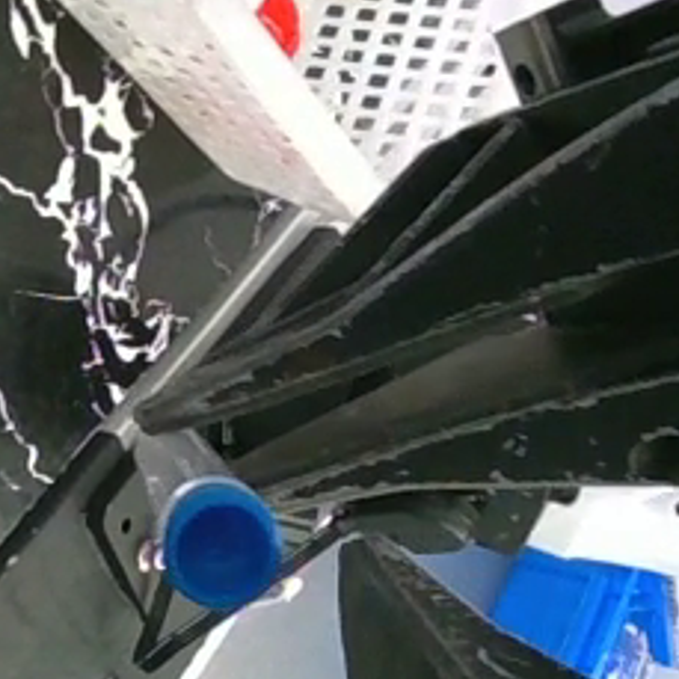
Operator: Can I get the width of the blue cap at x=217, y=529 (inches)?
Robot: 0.5 inches
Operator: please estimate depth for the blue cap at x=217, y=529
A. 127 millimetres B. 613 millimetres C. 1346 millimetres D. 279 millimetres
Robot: A
